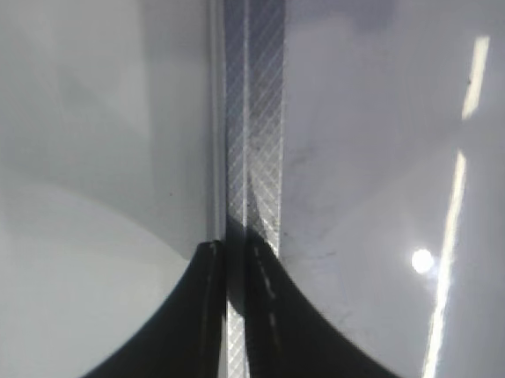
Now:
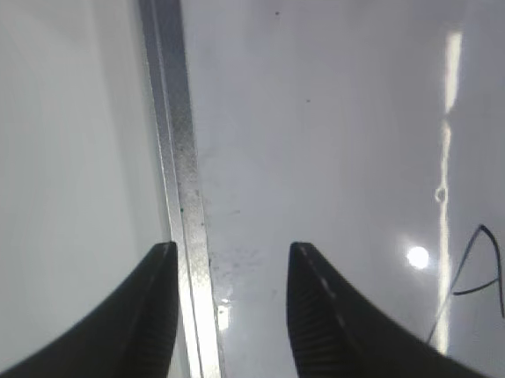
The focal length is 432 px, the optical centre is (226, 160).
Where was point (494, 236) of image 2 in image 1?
out of view
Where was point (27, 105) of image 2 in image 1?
[6, 38]
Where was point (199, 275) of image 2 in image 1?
hidden
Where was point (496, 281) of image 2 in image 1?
out of view
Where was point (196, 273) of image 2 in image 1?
hidden
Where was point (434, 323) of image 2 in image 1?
out of view
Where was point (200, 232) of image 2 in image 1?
hidden
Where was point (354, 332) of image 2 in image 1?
on the gripper
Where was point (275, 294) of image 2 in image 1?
hidden
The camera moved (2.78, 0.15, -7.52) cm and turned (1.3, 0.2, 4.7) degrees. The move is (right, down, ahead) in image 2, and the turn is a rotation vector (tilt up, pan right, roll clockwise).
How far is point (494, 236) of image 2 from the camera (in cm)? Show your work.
In image 1: out of view, so can't triangulate
Depth ~ 26.1 cm
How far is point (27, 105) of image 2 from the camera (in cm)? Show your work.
In image 1: (6, 38)
Lens distortion: small
Corrected for the turn = (6, 38) rotated by (-1.3, -0.2, -4.7) degrees = (-3, 67)
Disparity in y = 67 - 105 = -38 px
Pixels from centre = 67 - 160 = -93 px
Depth = (focal length * move down - pixels from centre * move ahead) / disparity = (432 * 0.15 - (-93) * (-7.52)) / (-38) = (64.8 - 699.36) / (-38) = -634.56 / (-38) = 16.7 cm
